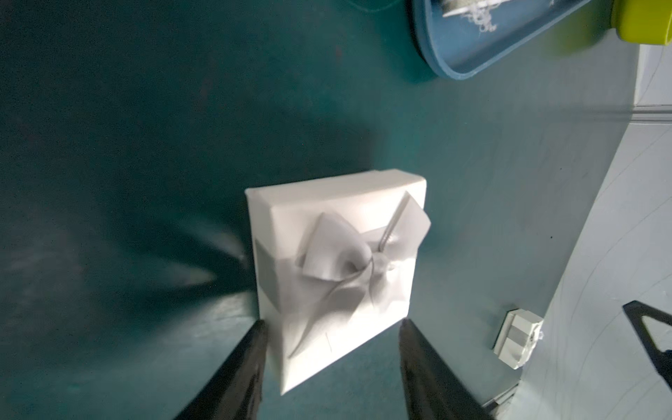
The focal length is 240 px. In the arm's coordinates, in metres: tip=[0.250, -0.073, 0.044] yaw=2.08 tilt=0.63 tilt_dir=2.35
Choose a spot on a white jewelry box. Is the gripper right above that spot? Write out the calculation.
White jewelry box: pixel (327, 233)
Going straight down, the gripper lands at: (328, 331)
Gap right in the image ≈ 0.002 m
Gap up in the image ≈ 0.040 m
Image right, in the arm's axes = (cos(yaw), sin(yaw)) = (cos(2.08), sin(2.08)) = (-0.487, 0.873)
Image up, in the arm's axes = (-sin(yaw), cos(yaw)) = (-0.873, -0.487)
Move = gap right * image right + gap up * image up = 0.002 * (-0.487, 0.873) + 0.040 * (-0.873, -0.487) = (-0.036, -0.018) m
Goal = tip + move = (0.250, -0.073) + (-0.036, -0.018) = (0.214, -0.091) m
Distance to move = sqrt((-0.036)^2 + (-0.018)^2) = 0.040 m
Lined up (within 0.02 m)? 0.040 >= 0.02, so no
